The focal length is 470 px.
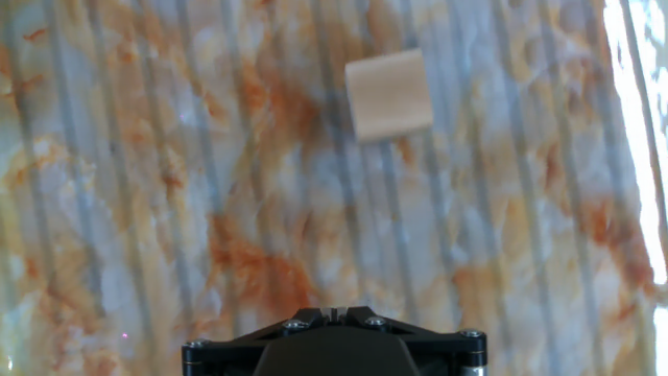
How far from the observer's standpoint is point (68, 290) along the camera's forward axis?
43.4cm

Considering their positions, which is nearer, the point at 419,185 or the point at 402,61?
the point at 402,61

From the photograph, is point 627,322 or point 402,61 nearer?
point 402,61

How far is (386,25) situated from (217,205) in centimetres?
22.4

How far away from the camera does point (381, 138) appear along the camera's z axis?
397 millimetres

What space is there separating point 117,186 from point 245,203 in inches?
4.65

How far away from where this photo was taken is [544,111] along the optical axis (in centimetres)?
42.6

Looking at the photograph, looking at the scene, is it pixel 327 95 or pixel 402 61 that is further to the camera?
pixel 327 95

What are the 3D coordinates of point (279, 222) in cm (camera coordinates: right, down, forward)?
(-5.4, 2.6, 43.1)

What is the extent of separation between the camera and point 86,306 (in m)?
0.43

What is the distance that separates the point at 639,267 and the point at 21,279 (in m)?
0.56

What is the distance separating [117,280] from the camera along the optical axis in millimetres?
434

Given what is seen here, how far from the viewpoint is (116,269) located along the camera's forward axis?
1.422 ft

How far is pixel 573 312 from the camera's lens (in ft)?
1.41

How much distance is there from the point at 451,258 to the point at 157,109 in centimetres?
30.0

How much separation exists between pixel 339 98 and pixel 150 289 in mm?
246

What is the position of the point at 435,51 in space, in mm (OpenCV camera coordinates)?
(88, -129, 426)

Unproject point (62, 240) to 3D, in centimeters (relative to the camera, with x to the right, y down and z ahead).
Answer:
(-25.3, 4.2, 43.4)

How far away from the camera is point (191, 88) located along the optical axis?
43.0 cm

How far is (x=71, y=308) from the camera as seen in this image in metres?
0.43

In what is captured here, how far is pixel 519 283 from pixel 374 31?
263 mm
